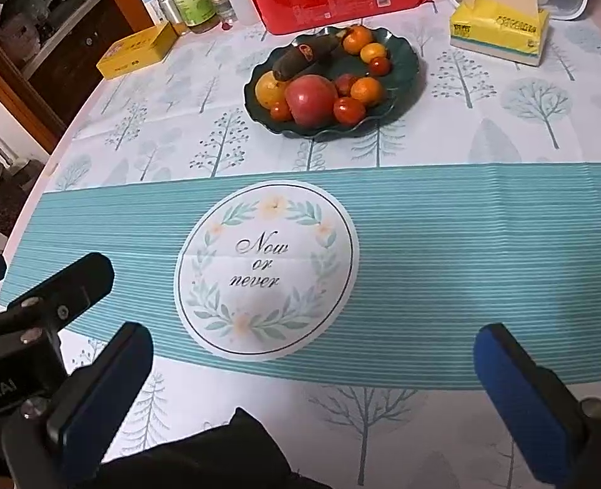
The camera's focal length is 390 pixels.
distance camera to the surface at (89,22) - 140.0 cm.
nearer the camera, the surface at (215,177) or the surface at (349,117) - The surface at (349,117).
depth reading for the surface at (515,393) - 8.7 cm.
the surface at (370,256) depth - 35.4 cm.
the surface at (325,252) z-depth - 37.1 cm.
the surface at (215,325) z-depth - 36.7 cm.
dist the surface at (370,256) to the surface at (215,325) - 16.5 cm.
